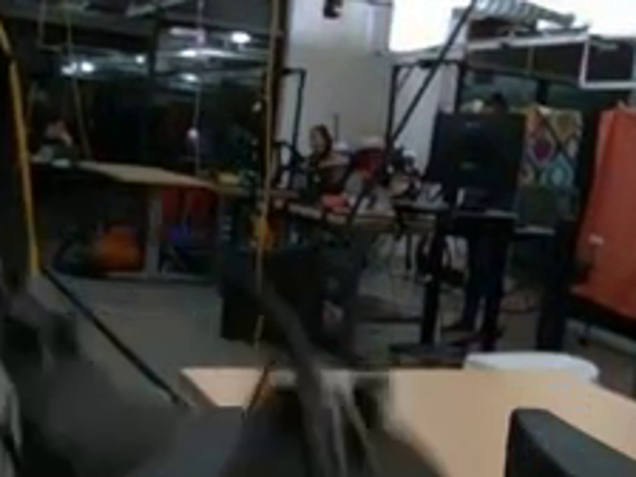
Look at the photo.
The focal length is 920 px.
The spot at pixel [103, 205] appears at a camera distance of 558.3 cm.
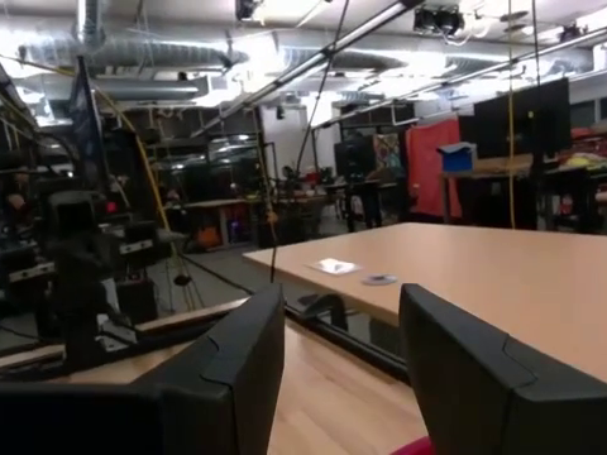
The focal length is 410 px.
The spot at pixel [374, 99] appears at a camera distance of 543.8 cm.
